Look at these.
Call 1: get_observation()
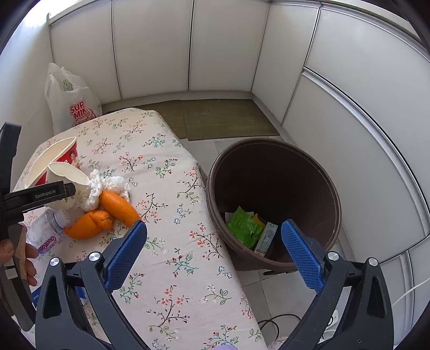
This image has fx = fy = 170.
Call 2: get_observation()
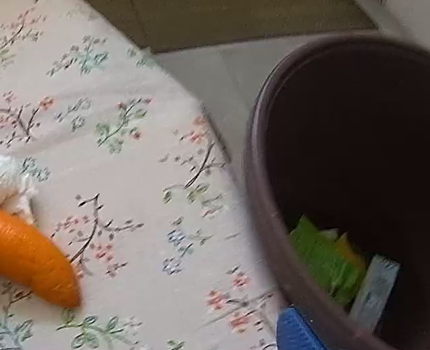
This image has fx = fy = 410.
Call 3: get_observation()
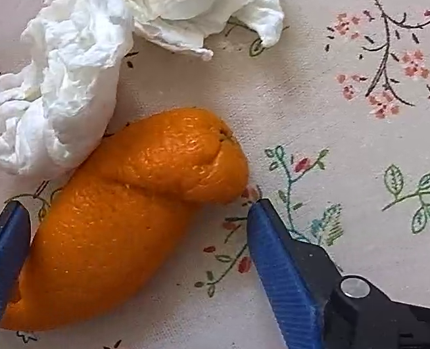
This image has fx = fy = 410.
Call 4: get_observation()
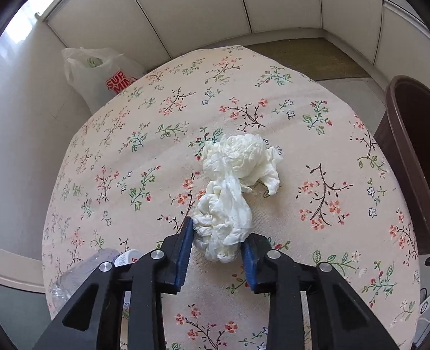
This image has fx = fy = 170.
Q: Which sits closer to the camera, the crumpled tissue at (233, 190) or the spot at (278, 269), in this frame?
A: the spot at (278, 269)
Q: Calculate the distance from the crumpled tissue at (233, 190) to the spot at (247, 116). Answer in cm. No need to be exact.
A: 10cm
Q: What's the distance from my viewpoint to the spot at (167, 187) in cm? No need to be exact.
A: 17cm
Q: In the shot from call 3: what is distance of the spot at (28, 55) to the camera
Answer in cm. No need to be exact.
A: 15cm
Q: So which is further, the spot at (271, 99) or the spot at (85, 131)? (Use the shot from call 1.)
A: the spot at (271, 99)
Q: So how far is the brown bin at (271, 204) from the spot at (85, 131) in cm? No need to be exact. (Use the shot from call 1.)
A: 59cm
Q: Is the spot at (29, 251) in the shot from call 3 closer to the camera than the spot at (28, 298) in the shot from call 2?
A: yes
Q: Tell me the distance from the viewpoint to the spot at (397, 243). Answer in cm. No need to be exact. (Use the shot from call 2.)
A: 46cm
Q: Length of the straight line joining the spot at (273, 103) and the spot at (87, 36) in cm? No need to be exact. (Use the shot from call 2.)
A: 18cm
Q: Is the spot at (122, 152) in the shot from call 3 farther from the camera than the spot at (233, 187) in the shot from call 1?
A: no
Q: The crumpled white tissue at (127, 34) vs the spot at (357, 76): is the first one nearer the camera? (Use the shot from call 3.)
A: yes
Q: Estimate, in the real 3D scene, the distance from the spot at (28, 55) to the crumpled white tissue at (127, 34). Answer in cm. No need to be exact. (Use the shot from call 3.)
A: 7cm
